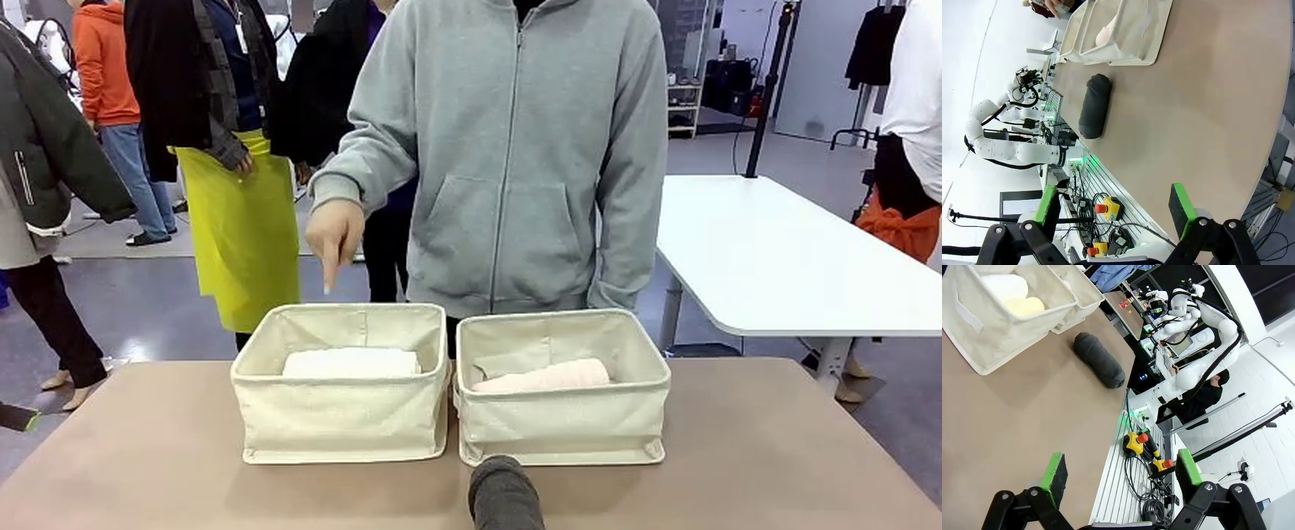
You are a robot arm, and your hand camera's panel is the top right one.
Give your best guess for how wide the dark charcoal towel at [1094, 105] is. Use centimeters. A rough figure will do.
Something like 8 centimeters.

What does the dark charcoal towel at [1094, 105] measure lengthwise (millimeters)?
I make the dark charcoal towel at [1094, 105] about 212 millimeters.

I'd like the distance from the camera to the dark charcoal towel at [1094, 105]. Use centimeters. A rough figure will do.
It's about 62 centimeters away.

